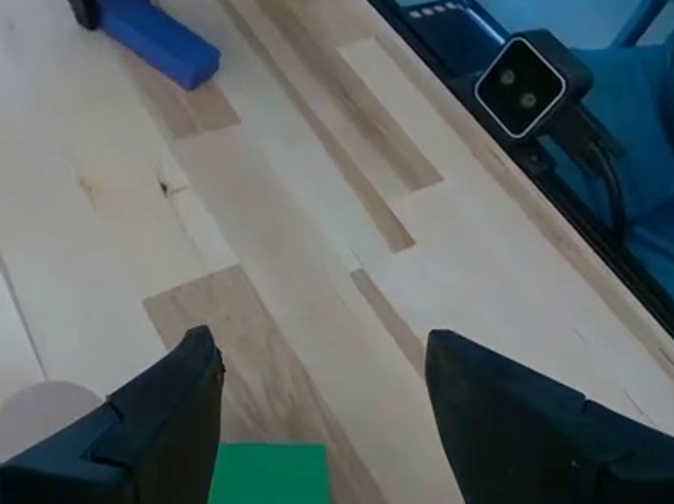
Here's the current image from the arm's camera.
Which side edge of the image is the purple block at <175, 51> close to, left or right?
left

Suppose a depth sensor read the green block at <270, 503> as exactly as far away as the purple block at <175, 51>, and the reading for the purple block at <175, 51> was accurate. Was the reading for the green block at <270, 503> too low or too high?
too high

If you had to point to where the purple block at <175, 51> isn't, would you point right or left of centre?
right

